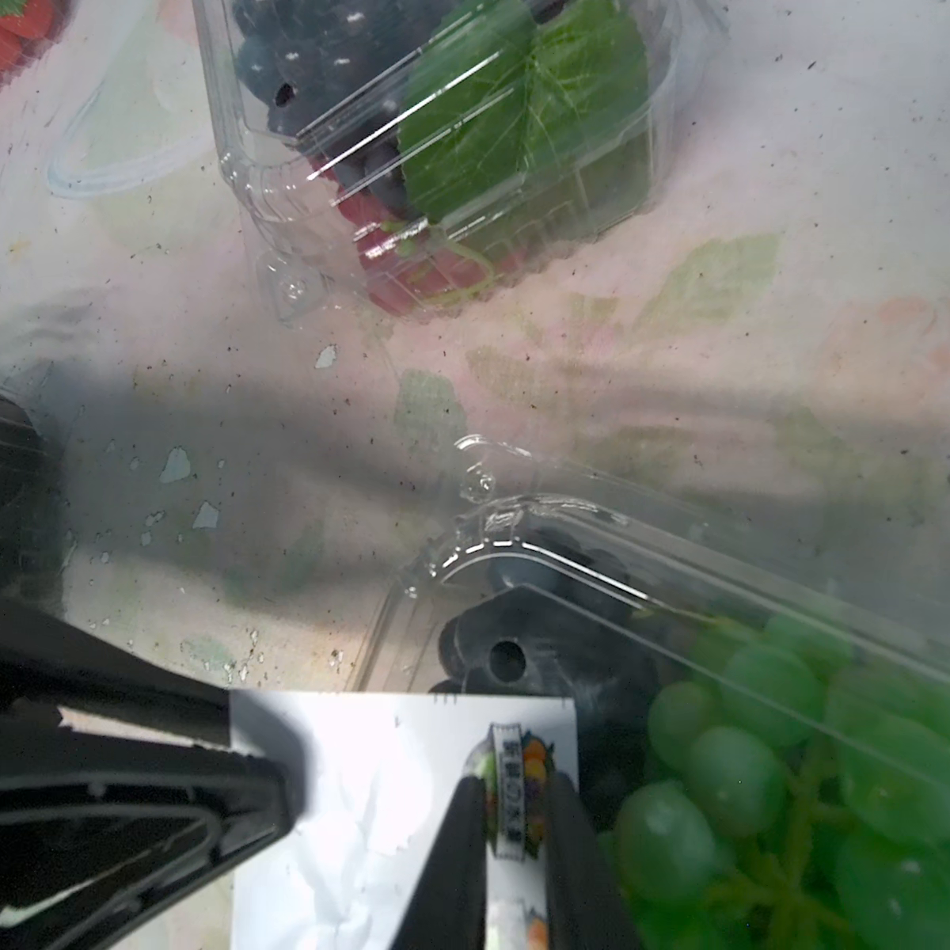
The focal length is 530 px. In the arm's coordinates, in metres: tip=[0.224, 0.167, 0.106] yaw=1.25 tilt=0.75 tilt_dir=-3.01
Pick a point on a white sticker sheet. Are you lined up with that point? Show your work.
White sticker sheet: pixel (374, 780)
Going straight down, the gripper lands at: (511, 791)
Error right in the picture ≈ -0.031 m
Error up in the picture ≈ -0.003 m
Picture right, in the arm's axes = (cos(yaw), sin(yaw)) = (cos(1.25), sin(1.25)) = (0.315, 0.949)
Picture up, in the arm's axes = (-sin(yaw), cos(yaw)) = (-0.949, 0.315)
Move = error right × picture right + error up × picture up = -0.031 × (0.315, 0.949) + (-0.003) × (-0.949, 0.315) = (-0.007, -0.030) m
Target = tip + move = (0.224, 0.167) + (-0.007, -0.030) = (0.217, 0.137) m
Length of the move = √((-0.007)² + (-0.030)²) = 0.031 m
Lined up (within 0.02 m)? 0.031 ≥ 0.02, so no
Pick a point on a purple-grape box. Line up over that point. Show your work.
Purple-grape box: pixel (457, 123)
Going straight down, the gripper lands at: (511, 791)
Error right in the picture ≈ -0.022 m
Error up in the picture ≈ 0.153 m
Picture right, in the arm's axes = (cos(yaw), sin(yaw)) = (cos(1.25), sin(1.25)) = (0.315, 0.949)
Picture up, in the arm's axes = (-sin(yaw), cos(yaw)) = (-0.949, 0.315)
Move = error right × picture right + error up × picture up = -0.022 × (0.315, 0.949) + 0.153 × (-0.949, 0.315) = (-0.152, 0.027) m
Target = tip + move = (0.224, 0.167) + (-0.152, 0.027) = (0.072, 0.194) m
Length of the move = √((-0.152)² + 0.027²) = 0.154 m
Lined up to begin with (within 0.02 m)? 0.154 ≥ 0.02, so no
